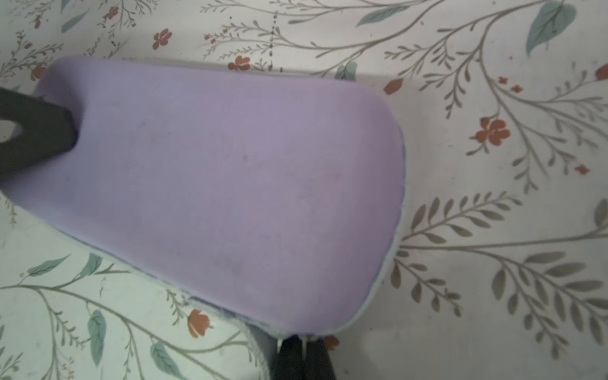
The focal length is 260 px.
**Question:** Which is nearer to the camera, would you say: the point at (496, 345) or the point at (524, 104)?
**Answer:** The point at (496, 345) is in front.

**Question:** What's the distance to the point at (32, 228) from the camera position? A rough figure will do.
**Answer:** 6 inches, roughly.

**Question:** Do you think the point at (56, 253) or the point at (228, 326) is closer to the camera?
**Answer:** Looks like the point at (228, 326).

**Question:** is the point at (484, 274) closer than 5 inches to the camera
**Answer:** yes

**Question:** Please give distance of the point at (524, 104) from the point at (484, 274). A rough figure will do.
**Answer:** Just about 3 inches.

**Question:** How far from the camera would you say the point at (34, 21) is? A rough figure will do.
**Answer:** I'd estimate 9 inches.

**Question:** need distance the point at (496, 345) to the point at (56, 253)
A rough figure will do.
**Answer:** Just about 9 inches.

